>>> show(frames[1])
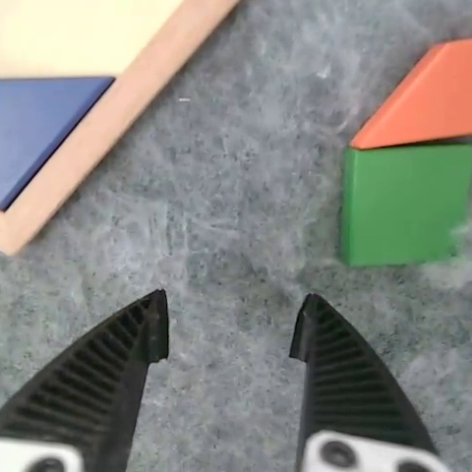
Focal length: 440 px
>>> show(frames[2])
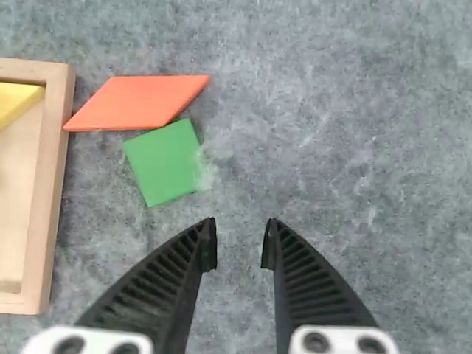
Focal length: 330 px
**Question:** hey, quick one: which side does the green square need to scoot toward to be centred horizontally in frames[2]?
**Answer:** Right

